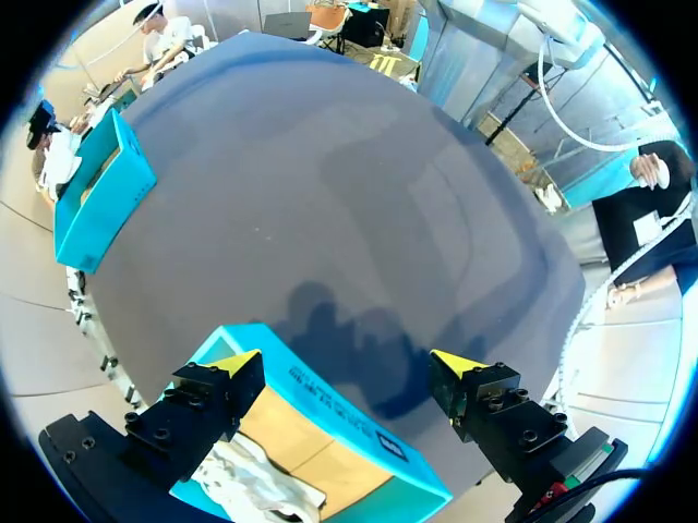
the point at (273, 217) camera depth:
36.8 cm
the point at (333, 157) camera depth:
40.3 cm
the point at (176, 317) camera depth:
31.6 cm
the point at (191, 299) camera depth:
32.6 cm
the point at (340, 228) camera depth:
37.4 cm
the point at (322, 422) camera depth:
18.6 cm
